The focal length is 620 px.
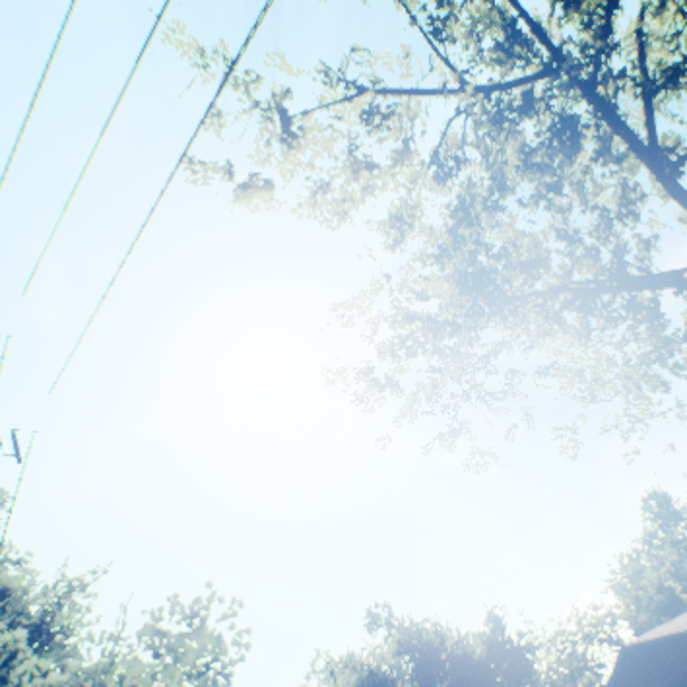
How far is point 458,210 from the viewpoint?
16246 millimetres

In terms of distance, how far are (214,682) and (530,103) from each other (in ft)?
67.3

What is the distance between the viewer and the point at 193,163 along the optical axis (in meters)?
16.6

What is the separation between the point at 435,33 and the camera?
14.8 metres

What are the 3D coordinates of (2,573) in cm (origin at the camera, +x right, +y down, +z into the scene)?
(-1242, 884, 2477)

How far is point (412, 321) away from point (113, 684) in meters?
16.4

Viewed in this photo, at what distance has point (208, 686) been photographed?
22678mm

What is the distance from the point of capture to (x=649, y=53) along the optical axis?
650 inches

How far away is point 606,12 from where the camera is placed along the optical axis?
598 inches

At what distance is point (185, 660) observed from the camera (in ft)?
69.1

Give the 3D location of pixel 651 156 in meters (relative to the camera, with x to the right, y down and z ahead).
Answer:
(7.77, -4.61, 15.12)

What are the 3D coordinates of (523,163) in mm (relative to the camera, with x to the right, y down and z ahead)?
(5146, -4870, 17400)

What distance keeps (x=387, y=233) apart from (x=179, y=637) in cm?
1537

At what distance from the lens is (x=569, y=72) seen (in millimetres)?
14522

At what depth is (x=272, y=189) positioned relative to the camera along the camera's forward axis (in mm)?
17273
